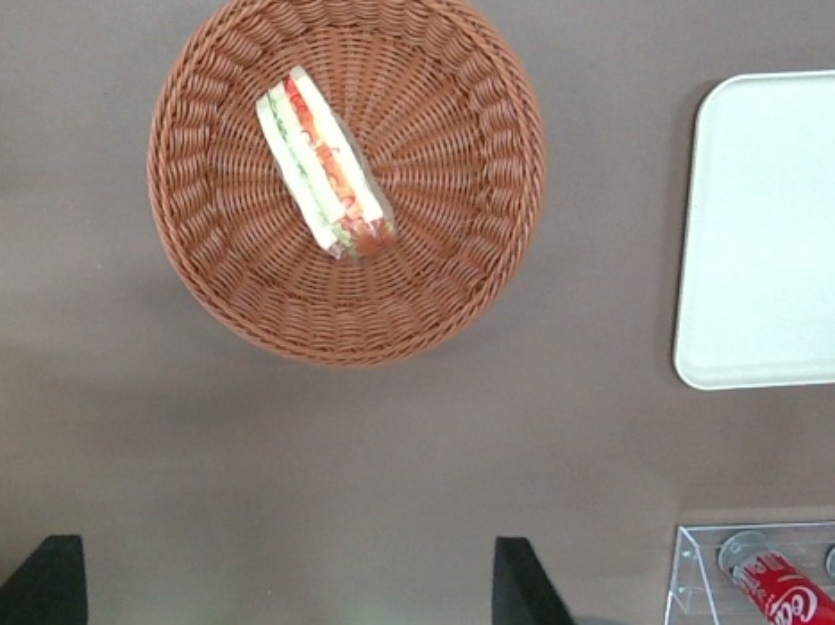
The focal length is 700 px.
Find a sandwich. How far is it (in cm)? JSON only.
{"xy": [322, 165], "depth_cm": 46.7}
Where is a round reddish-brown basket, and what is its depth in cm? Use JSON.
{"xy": [219, 291], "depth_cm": 54.4}
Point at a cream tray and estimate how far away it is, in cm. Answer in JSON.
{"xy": [807, 227], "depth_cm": 58.0}
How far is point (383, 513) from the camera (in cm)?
65.9
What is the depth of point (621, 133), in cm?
55.6
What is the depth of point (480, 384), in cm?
62.0
